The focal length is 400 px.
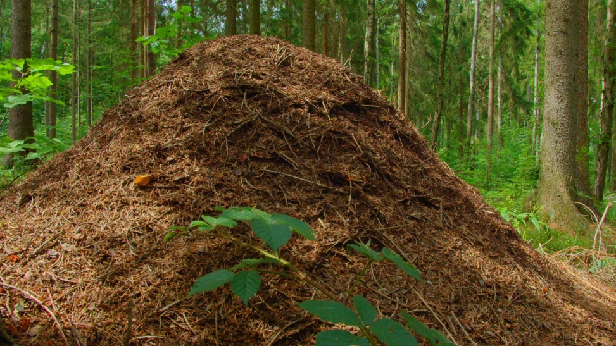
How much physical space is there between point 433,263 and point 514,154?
1260 cm

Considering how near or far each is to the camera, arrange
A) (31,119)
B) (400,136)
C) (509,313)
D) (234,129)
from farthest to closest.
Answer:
(31,119), (400,136), (234,129), (509,313)

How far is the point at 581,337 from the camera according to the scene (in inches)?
90.0

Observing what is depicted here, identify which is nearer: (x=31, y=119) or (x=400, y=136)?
(x=400, y=136)

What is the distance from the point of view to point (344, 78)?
3.34m

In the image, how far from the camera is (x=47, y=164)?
120 inches

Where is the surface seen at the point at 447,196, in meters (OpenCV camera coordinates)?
(1.05, 0.18, 2.97)

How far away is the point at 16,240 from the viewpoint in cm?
221

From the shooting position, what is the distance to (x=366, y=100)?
10.7 feet

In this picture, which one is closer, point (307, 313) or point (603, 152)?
point (307, 313)

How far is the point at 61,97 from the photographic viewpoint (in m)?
25.8

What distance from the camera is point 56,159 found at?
3012 millimetres

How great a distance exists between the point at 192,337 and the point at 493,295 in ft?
5.53

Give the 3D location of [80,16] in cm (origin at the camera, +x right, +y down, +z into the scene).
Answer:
(-1225, -846, 2163)

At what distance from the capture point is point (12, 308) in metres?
1.77

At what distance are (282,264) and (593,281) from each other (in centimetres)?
324

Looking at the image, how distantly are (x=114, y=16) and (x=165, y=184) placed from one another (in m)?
17.5

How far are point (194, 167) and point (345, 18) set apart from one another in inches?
569

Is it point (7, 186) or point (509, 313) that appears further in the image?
point (7, 186)

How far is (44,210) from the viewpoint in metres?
2.43

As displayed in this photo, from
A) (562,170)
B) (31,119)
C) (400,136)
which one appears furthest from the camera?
(31,119)

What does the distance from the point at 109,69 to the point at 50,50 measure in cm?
807

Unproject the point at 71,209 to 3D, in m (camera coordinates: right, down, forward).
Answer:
(-1.40, 0.22, 2.39)
